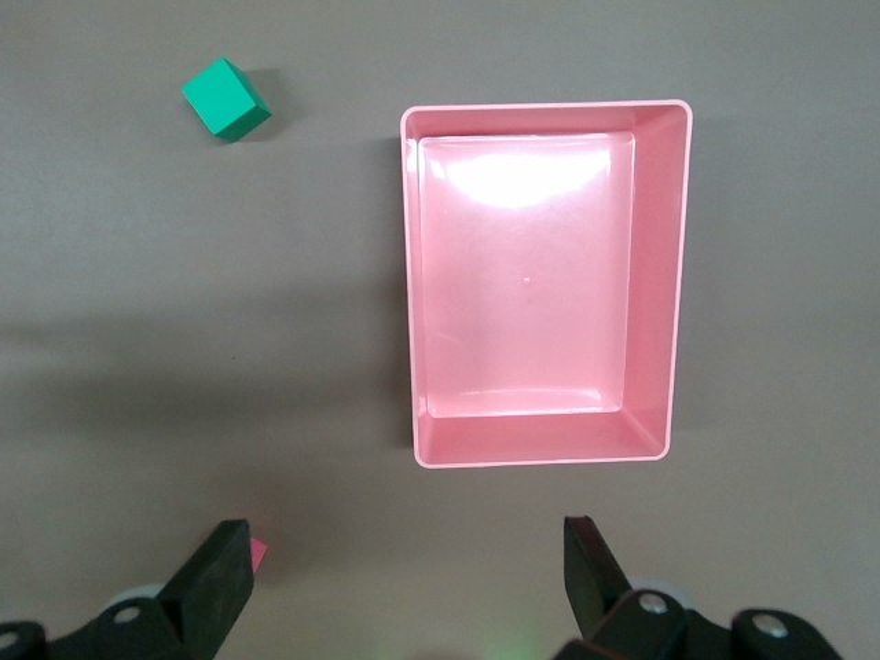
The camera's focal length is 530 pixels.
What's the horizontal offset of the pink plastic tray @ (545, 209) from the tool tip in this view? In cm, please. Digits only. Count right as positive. 11.9
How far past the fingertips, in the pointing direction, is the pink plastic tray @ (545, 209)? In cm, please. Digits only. 40.1
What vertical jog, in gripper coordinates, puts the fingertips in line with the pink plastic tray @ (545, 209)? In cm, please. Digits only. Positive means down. -14.0
